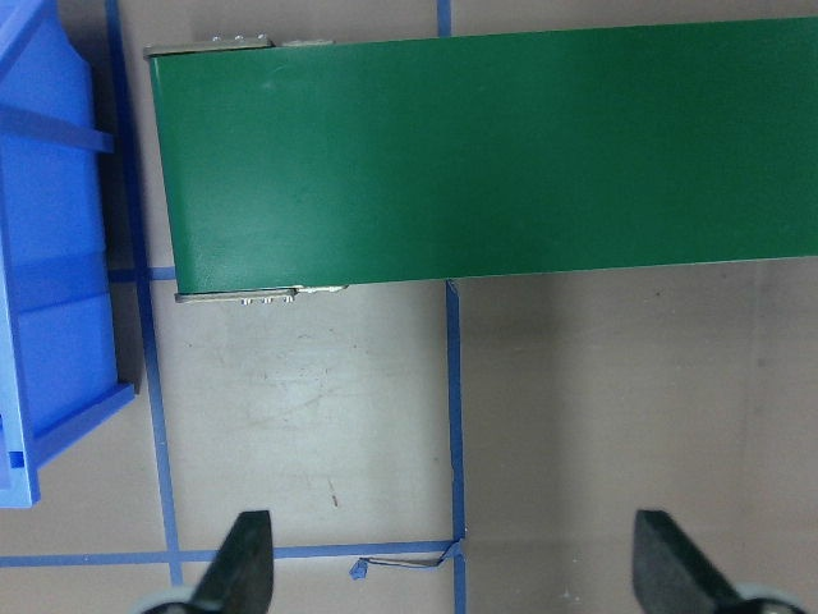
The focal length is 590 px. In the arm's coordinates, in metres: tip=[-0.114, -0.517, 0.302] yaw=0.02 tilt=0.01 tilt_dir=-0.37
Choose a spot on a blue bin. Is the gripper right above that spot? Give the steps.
Blue bin: pixel (60, 389)
Going straight down, the gripper lands at: (427, 336)
Error right in the picture: about -0.242 m
Error up in the picture: about -0.015 m
Picture right, in the arm's axes = (cos(yaw), sin(yaw)) = (cos(0.02), sin(0.02)) = (1.000, 0.020)
Picture up, in the arm's axes = (-sin(yaw), cos(yaw)) = (-0.020, 1.000)
Move = error right * picture right + error up * picture up = -0.242 * (1.000, 0.020) + (-0.015) * (-0.020, 1.000) = (-0.242, -0.020) m
Target = tip + move = (-0.114, -0.517) + (-0.242, -0.020) = (-0.356, -0.537) m
Distance to move = sqrt((-0.242)^2 + (-0.020)^2) = 0.243 m
Lined up (within 0.02 m)? 0.243 >= 0.02, so no
